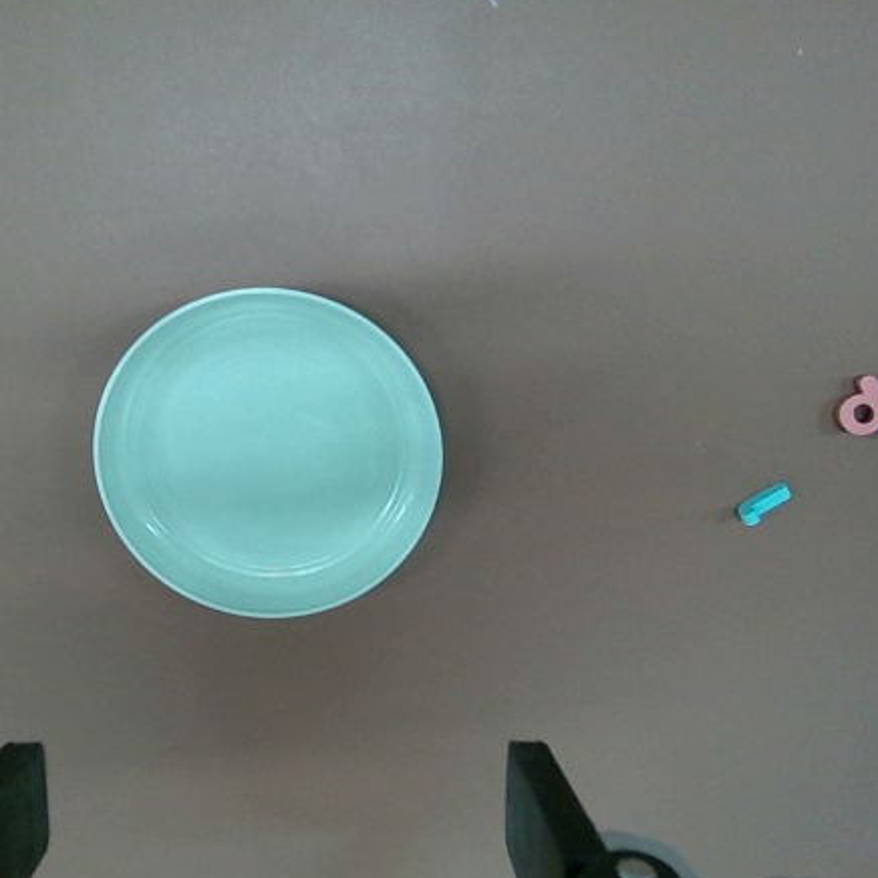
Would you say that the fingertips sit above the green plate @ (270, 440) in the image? No.
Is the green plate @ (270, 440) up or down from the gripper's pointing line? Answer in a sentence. Move the gripper up.
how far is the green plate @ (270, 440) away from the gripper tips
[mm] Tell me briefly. 305 mm in a straight line.
